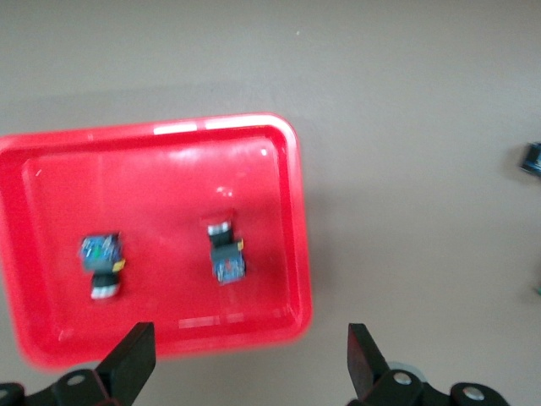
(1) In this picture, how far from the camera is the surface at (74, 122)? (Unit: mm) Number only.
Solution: 363
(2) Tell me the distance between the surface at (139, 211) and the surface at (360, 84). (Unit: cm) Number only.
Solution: 29.7
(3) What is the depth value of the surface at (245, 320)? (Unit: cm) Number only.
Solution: 40.4
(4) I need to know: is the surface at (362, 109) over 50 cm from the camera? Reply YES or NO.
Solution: NO
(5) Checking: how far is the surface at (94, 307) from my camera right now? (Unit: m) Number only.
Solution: 0.392
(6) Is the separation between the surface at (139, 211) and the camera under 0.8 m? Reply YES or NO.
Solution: YES
